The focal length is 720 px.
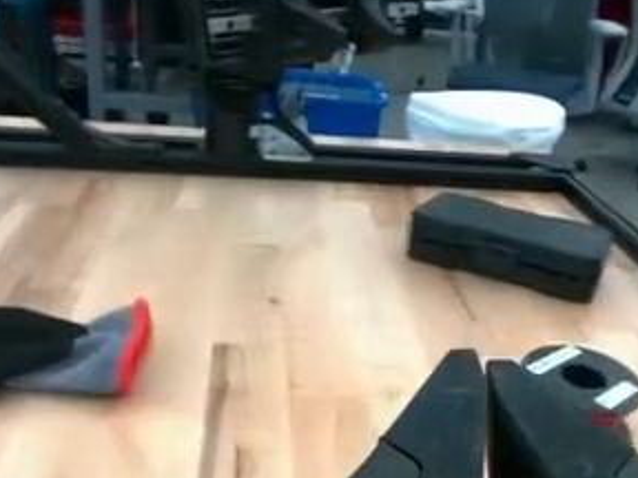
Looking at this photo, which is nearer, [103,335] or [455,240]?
[103,335]

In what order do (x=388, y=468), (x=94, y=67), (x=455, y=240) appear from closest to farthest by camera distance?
(x=388, y=468), (x=455, y=240), (x=94, y=67)

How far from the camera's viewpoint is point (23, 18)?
2.374 m

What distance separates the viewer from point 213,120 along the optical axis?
738 millimetres

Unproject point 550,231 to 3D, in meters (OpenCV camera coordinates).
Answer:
(0.189, -0.006, 0.563)

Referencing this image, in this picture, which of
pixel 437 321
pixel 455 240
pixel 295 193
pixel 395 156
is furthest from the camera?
pixel 395 156

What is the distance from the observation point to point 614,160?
3747 millimetres

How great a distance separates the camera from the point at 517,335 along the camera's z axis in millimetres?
481

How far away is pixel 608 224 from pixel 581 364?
326 millimetres

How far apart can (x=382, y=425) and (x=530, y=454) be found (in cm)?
32.0

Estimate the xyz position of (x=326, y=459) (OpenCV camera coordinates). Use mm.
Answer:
(5, 110, 357)

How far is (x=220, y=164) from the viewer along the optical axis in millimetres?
751

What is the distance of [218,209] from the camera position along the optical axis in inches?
26.37

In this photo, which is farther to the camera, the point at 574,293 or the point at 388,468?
the point at 574,293

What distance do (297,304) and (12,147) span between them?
0.388 m

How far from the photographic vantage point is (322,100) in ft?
6.960

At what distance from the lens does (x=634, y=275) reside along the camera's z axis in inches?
23.16

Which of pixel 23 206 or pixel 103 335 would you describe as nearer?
pixel 103 335

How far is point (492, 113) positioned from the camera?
1847 mm

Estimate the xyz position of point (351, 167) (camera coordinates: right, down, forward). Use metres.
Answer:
(0.037, -0.075, 0.761)

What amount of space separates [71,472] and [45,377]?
0.070 meters

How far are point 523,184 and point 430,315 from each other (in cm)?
33.7

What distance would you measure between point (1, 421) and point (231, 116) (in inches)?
16.61
